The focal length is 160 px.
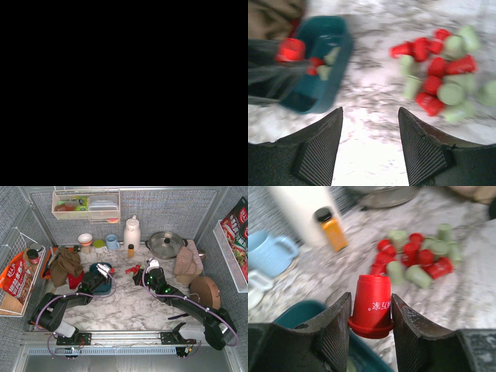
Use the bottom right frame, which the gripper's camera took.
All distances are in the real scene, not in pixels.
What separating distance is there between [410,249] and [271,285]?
0.333 meters

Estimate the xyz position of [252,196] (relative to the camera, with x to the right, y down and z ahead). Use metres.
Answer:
(-0.310, -0.213, 0.421)

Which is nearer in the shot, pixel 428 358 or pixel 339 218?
pixel 428 358

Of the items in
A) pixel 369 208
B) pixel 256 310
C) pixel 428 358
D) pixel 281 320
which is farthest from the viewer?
pixel 369 208

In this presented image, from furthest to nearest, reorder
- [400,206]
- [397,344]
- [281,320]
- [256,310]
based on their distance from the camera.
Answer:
[400,206] → [256,310] → [281,320] → [397,344]

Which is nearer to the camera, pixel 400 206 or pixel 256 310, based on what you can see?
pixel 256 310

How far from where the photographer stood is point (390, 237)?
14.71 inches

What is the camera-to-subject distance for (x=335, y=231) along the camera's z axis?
1.289 ft

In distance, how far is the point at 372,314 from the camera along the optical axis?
0.369 ft

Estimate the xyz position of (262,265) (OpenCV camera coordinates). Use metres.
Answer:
(-0.262, -0.032, 0.387)

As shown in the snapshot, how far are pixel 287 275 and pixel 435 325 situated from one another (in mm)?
432

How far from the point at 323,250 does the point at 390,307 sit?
0.374 m

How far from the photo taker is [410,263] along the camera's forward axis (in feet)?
1.133

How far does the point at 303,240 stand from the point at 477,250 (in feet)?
1.427

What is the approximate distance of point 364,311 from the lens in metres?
0.114

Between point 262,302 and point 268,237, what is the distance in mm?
155

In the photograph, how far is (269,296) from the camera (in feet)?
1.299

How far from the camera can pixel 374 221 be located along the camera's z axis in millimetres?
485

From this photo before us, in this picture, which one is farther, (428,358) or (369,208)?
(369,208)

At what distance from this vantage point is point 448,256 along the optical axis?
0.319 meters

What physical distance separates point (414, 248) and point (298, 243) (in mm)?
386

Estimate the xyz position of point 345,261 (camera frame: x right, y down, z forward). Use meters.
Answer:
(-0.066, -0.042, 0.408)

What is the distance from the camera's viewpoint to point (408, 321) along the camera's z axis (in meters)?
0.083
